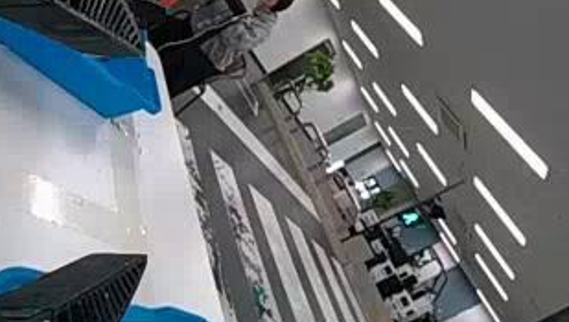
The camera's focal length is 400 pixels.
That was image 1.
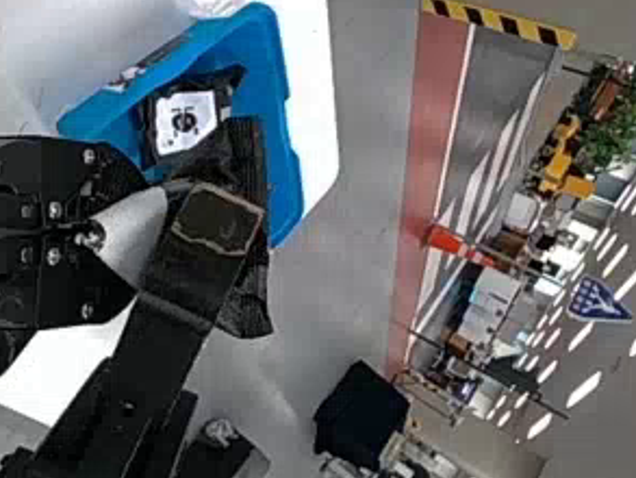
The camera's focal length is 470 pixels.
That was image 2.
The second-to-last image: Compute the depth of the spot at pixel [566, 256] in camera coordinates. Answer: That's 4.74 m.
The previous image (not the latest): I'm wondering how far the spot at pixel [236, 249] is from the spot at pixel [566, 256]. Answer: approx 4.16 m
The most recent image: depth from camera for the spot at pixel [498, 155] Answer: The camera is 6.24 m from the spot at pixel [498, 155].
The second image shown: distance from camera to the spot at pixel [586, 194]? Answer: It's about 8.87 m away.
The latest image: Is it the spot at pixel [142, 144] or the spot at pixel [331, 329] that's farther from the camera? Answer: The spot at pixel [331, 329] is the more distant one.
